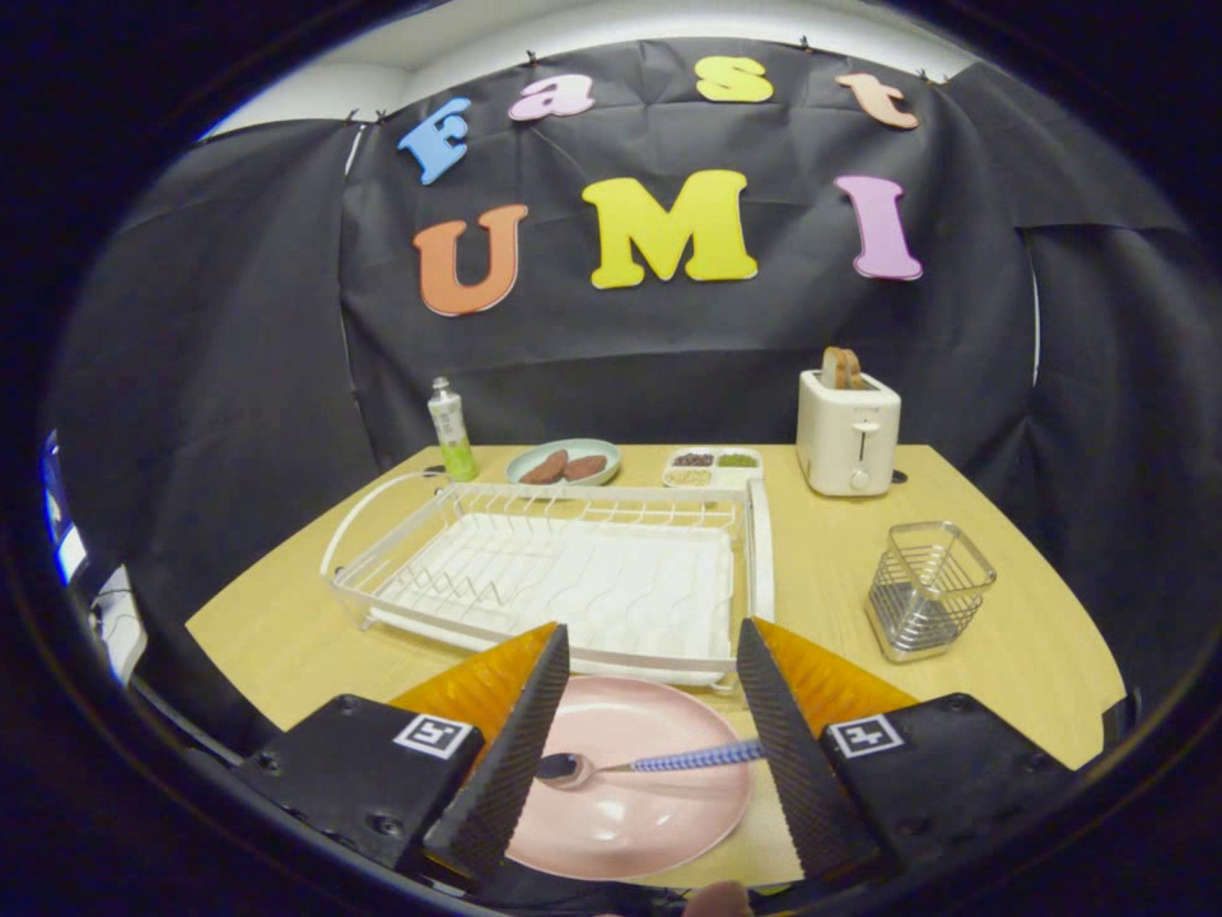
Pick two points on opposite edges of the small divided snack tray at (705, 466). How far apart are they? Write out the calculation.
Real size ≈ 16.4 cm
Opposite edges: (665, 466), (763, 468)
Size in the image = √((763 - 665)² + (468 - 466)²) = 98 px
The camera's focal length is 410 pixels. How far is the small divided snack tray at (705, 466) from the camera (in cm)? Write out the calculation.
Depth = focal length · real size / size in the image = 410 · 16.4 / 98 = 68.6 cm
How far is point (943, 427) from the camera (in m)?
0.805
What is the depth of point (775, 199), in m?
0.652
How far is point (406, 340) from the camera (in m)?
0.834
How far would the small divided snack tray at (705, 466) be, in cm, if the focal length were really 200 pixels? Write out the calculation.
Depth = focal length · real size / size in the image = 200 · 16.4 / 98 = 33.5 cm
